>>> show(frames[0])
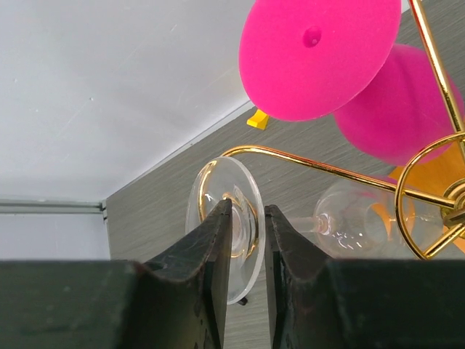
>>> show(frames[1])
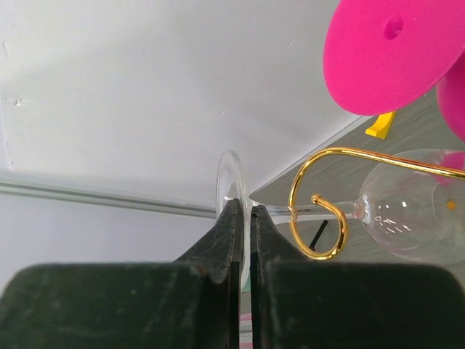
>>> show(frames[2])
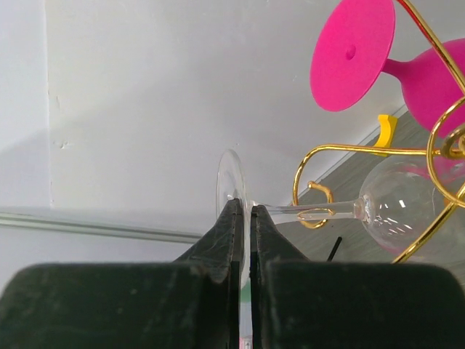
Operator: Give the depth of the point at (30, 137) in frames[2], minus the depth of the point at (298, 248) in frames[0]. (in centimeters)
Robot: 53.8 cm
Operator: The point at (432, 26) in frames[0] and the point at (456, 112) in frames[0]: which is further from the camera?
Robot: the point at (432, 26) in frames[0]
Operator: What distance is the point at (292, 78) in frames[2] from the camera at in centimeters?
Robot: approximately 52.1 cm
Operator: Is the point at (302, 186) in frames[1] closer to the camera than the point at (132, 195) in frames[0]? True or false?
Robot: true
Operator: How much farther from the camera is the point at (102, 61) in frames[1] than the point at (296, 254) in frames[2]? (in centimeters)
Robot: 39.1 cm
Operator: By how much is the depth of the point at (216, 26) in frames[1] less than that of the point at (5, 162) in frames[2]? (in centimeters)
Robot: 26.7 cm
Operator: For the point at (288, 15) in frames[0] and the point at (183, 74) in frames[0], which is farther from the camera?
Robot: the point at (183, 74) in frames[0]
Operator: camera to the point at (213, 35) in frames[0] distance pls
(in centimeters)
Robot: approximately 44.9 cm
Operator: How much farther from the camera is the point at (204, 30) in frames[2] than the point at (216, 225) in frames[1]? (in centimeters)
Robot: 33.0 cm
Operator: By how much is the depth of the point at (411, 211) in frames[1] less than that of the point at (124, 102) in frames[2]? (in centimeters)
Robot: 38.8 cm
